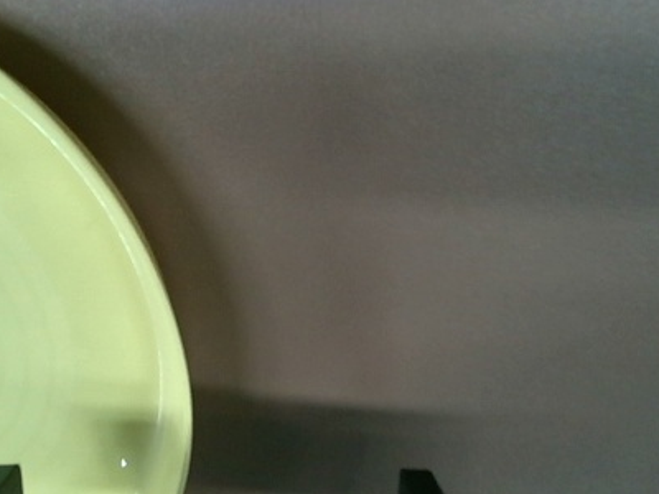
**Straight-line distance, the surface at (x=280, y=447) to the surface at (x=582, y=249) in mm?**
85

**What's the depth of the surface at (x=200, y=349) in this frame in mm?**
151

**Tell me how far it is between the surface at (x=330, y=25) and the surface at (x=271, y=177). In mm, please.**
33

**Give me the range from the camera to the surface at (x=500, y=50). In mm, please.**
125

